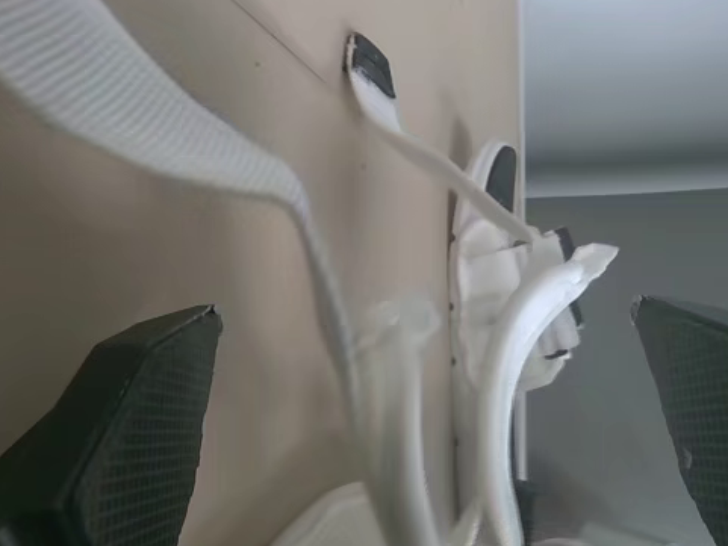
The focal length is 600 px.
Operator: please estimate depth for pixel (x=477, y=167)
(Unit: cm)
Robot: around 35 centimetres
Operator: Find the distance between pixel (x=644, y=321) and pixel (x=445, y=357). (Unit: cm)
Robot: around 26 centimetres
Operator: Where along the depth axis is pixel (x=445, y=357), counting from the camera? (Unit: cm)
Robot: around 35 centimetres
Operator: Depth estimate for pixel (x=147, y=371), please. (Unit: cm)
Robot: around 7 centimetres
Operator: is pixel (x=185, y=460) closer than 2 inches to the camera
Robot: no
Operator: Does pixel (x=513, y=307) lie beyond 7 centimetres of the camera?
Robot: yes
